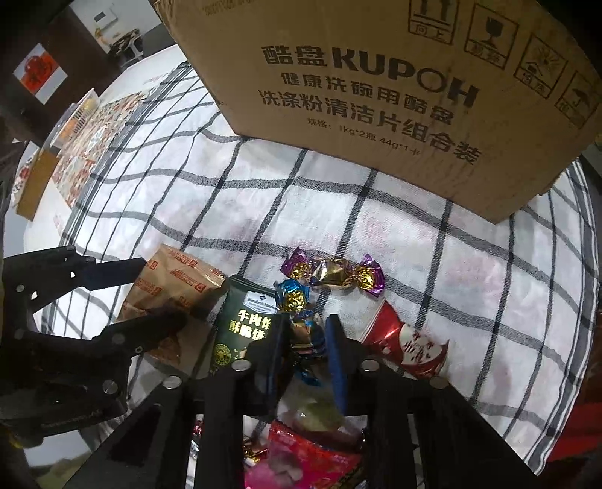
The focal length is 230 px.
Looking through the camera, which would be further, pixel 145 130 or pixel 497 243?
pixel 145 130

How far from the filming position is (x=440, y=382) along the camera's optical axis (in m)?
0.063

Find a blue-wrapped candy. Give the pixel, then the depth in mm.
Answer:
(295, 297), 123 mm

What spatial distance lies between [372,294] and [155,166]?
25.1 centimetres

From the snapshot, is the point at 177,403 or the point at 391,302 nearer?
the point at 177,403

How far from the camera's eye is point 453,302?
0.399 ft

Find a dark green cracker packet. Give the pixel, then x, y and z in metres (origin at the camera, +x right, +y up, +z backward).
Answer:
[245,324], at (-0.035, -0.038, -0.130)

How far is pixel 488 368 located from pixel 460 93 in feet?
0.516

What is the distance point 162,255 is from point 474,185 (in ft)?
0.698

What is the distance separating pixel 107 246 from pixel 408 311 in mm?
294

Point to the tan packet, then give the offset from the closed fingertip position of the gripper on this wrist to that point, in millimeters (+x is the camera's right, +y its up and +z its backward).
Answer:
(181, 278), offset (-81, 24, -6)

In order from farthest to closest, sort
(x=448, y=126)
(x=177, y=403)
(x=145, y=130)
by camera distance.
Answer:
(x=145, y=130), (x=448, y=126), (x=177, y=403)

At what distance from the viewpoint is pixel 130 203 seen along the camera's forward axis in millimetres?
197

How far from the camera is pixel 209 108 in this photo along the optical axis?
214 mm

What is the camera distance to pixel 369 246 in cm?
14.1

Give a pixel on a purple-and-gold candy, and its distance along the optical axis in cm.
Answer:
(333,273), 12.4 cm

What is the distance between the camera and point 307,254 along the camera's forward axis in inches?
5.77

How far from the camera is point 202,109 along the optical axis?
0.216 meters

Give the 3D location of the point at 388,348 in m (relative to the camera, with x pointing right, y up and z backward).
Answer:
(0.044, -0.046, -0.109)

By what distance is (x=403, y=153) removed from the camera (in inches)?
4.75

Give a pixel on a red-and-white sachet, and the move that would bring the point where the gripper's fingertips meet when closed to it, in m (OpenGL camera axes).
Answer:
(406, 342), offset (0.052, -0.007, 0.023)

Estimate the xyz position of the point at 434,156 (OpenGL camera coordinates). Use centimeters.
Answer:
(7.3, 5.8, -10.7)
